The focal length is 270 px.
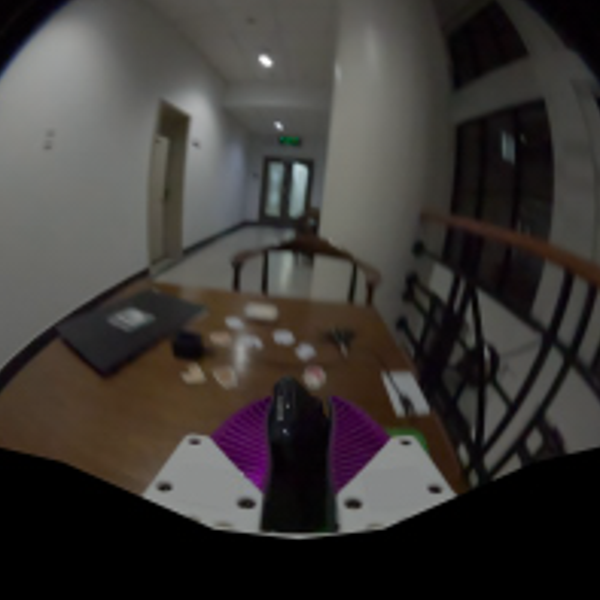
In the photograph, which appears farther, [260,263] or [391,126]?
[260,263]

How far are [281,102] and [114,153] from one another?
2952mm

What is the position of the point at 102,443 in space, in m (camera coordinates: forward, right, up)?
(0.213, -0.238, -0.174)

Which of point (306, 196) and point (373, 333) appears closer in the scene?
point (373, 333)

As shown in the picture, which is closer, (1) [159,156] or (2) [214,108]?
(1) [159,156]

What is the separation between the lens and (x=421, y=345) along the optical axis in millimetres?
1380

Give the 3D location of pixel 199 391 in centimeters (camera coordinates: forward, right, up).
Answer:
(34.9, -14.4, -13.1)

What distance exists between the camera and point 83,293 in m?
1.686

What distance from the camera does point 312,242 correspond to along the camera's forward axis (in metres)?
1.293

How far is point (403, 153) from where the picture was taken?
1.209m

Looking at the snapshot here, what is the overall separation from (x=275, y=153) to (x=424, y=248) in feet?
18.894

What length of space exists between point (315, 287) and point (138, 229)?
6.466 feet

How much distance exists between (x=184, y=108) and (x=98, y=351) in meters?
3.395

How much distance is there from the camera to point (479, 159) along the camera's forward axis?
10.964 feet

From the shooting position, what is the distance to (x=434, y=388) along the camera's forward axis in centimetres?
114.4

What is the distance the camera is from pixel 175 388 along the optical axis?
343 millimetres

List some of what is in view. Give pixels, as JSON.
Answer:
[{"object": "mouse", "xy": [293, 446]}]

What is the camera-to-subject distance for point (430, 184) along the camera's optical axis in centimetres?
129.3
